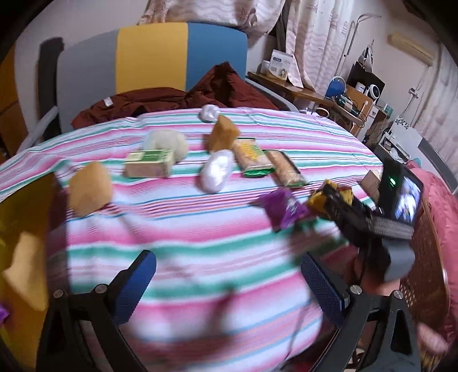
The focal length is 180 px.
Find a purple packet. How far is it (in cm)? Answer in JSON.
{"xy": [283, 209], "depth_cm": 21.5}
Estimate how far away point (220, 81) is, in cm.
71.2
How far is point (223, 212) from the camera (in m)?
0.228
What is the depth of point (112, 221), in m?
0.186
